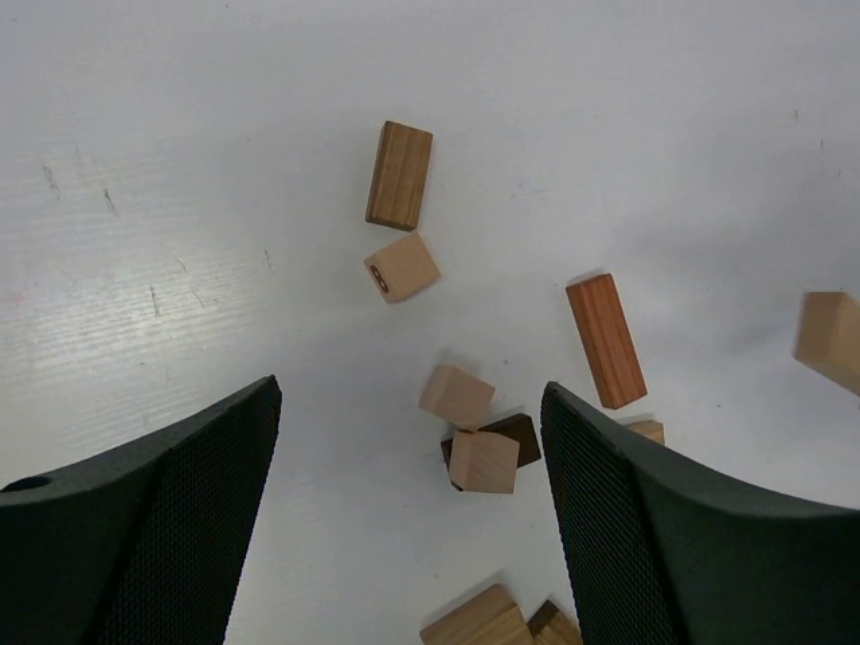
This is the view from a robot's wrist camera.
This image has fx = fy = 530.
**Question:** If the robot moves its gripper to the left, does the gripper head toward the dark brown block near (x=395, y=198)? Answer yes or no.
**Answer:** yes

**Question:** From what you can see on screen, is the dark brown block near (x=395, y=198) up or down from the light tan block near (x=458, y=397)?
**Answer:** up

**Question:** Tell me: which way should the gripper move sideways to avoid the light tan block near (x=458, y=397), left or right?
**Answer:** left

